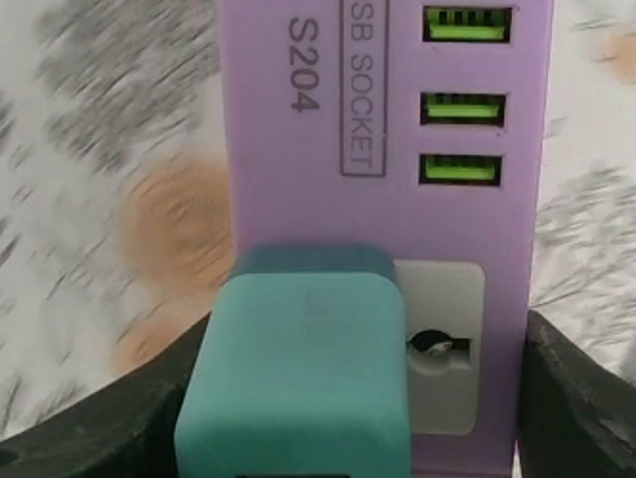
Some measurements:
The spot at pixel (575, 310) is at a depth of 208 mm.
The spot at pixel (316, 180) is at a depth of 118 mm.
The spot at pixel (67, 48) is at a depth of 200 mm.
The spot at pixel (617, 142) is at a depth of 194 mm.
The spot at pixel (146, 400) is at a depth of 97 mm.
